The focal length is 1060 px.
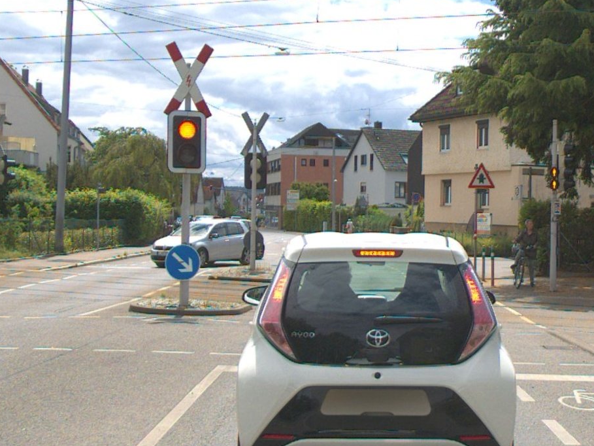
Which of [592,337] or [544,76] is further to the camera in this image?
[544,76]

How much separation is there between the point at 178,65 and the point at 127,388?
9.19 metres

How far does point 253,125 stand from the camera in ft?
101

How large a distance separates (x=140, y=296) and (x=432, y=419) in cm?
1739

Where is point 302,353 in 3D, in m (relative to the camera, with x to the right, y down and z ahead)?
(0.04, 0.69, 5.91)

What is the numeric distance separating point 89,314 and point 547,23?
47.0ft

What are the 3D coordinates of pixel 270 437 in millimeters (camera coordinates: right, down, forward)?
(-140, 1090, 5659)

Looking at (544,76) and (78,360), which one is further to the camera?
(544,76)

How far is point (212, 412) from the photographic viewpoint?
28.6ft

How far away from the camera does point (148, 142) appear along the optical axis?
73.6 m

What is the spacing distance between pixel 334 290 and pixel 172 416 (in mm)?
3071

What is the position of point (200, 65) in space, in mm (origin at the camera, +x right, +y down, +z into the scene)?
(-1656, -2576, 18343)

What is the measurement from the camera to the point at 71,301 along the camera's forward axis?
21.0 meters

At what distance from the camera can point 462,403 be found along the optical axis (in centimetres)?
579

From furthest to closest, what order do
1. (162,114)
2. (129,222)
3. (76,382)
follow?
1. (129,222)
2. (162,114)
3. (76,382)

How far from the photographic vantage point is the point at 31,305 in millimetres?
19878

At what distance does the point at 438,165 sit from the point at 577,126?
102ft

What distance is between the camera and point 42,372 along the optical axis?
35.7ft

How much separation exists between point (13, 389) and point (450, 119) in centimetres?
4807

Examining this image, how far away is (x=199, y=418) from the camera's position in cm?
842

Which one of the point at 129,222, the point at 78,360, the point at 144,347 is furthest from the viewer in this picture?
the point at 129,222

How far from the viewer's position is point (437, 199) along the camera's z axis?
57840 millimetres

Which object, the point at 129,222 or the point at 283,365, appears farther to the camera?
the point at 129,222
